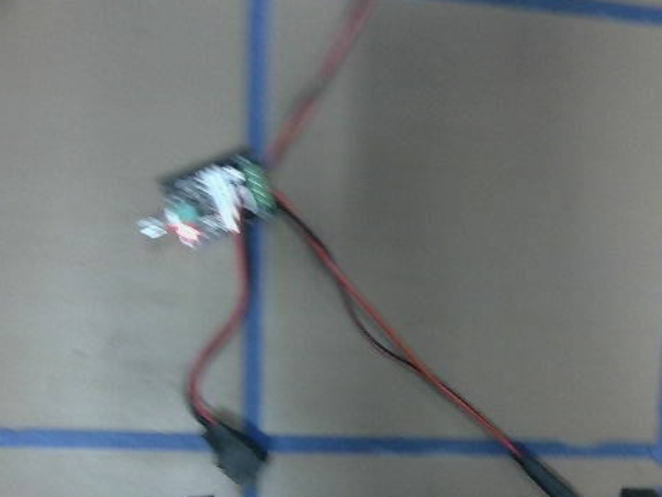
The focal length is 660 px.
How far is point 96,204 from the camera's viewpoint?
32.7 cm

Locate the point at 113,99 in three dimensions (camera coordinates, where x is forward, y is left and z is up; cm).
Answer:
(32.3, 10.4, 7.1)

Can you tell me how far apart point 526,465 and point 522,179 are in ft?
0.516

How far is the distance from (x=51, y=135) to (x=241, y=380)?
15.1 centimetres

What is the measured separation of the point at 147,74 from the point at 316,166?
91mm

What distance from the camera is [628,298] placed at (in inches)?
13.81

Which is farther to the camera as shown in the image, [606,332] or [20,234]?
[606,332]

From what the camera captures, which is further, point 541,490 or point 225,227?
point 541,490

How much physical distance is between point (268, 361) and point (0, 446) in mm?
140

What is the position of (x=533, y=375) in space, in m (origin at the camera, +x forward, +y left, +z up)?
(0.351, -0.111, -0.069)

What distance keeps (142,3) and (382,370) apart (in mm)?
216

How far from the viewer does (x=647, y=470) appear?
1.183 feet

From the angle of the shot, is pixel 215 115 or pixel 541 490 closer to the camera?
pixel 215 115

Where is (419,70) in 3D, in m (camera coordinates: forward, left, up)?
(0.333, -0.045, 0.090)

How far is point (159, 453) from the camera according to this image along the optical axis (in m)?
0.340

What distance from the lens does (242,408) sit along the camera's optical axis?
34.1 centimetres

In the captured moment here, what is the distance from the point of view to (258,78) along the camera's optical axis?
0.327m

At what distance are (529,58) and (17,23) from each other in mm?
249

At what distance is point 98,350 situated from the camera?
0.334 meters

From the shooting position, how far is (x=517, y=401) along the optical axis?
0.351m

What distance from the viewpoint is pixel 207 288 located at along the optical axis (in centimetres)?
33.4
